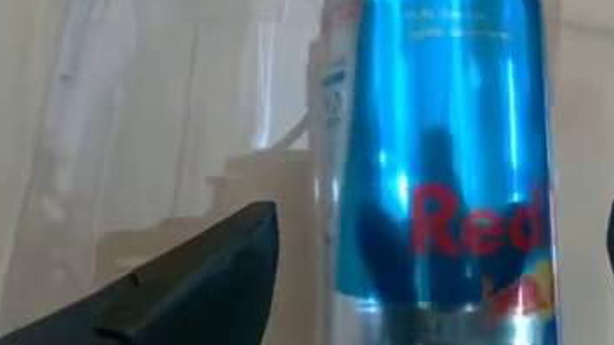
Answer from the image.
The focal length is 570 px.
Find the left/right offset of the blue can located at (439, 176) relative to the tips of the gripper. Measure in cm.
Answer: left: 0.3
Find the distance between the blue can located at (439, 176) and the camera. Measure in cm.
Answer: 9.6
In the wrist cam, what up/down offset separates the end effector's pointing axis from the blue can located at (439, 176) (cm)?
Answer: up: 1.5
